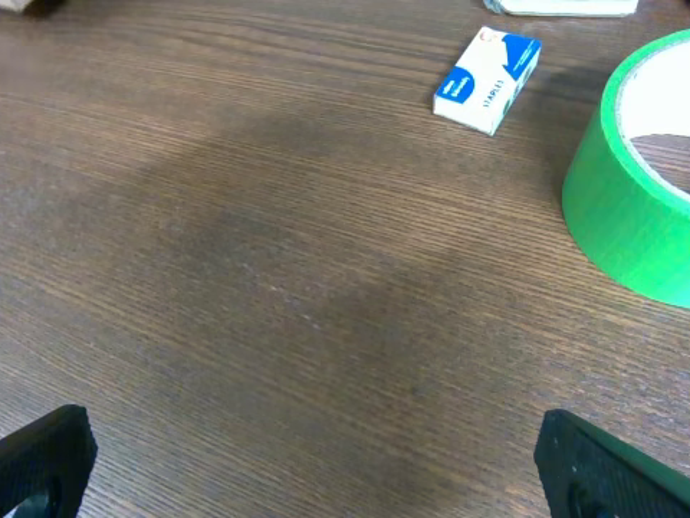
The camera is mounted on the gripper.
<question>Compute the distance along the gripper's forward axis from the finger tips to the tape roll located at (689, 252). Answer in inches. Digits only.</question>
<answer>2.6</answer>
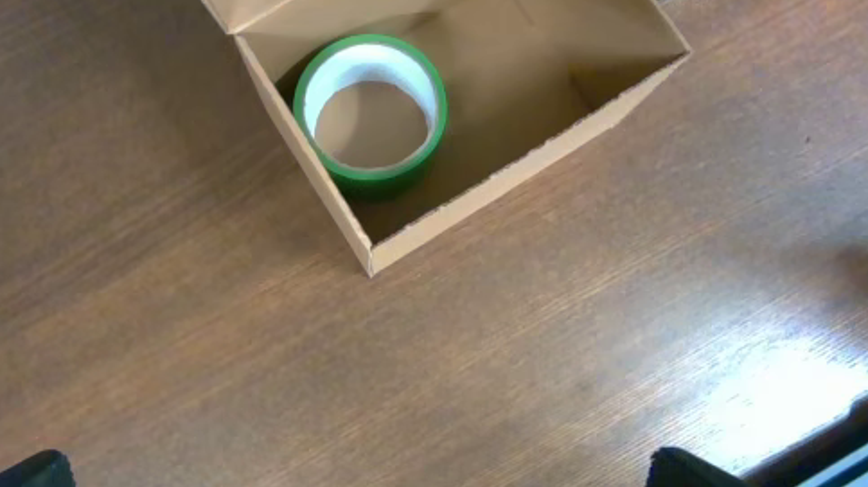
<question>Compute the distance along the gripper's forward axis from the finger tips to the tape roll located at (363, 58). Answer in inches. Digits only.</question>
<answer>12.2</answer>
